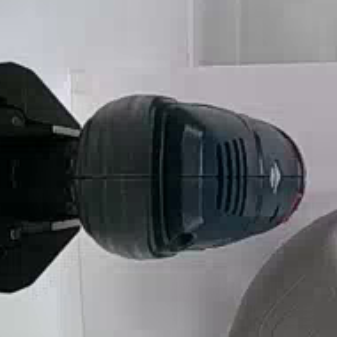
What's the z-distance of the point at (x=208, y=320) from the camera?
A. 24.5 cm
B. 35.8 cm
C. 16.7 cm
D. 11.4 cm
Answer:
B.
distance camera the point at (x=327, y=243)
A. 10.9 cm
B. 5.0 cm
C. 52.0 cm
D. 23.9 cm
Answer:
D.
Distance of the point at (x=36, y=14) from the lens?
A. 310.9 cm
B. 69.6 cm
C. 147.1 cm
D. 32.9 cm
Answer:
D.
